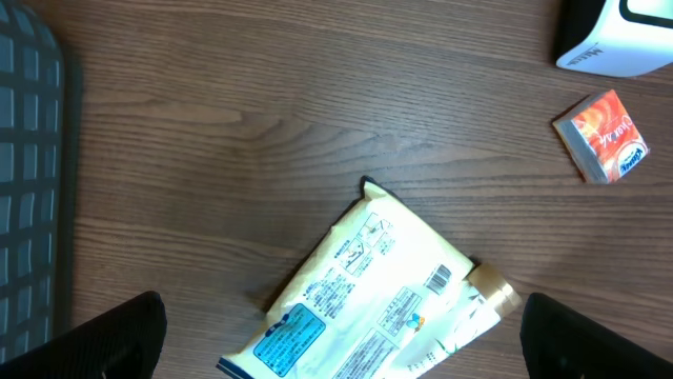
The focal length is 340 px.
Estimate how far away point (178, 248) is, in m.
0.334
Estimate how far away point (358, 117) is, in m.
0.332
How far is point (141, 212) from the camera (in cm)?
33.0
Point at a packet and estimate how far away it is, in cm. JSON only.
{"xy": [376, 283], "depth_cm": 31.4}
